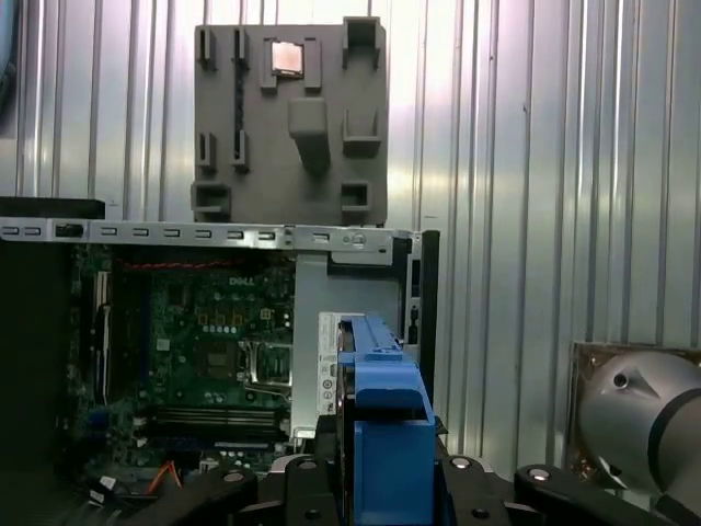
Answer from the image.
Query: Which is the more distant of the spot at (225, 123) and the disk located at (383, 439)? Format: JSON
Result: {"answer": "spot at (225, 123)"}
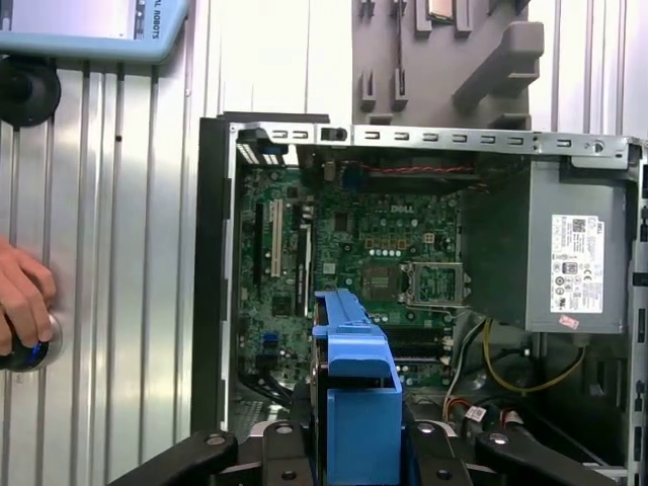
Query: Which is the more distant of the blue carrier located at (354, 376) and the motherboard located at (354, 253)? Format: JSON
Result: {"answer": "motherboard"}
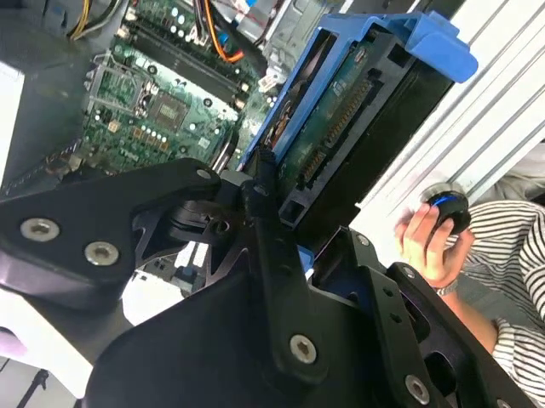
Query: Which is the more distant of the disk located at (335, 127) and the spot at (233, 70)? Format: JSON
Result: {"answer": "spot at (233, 70)"}
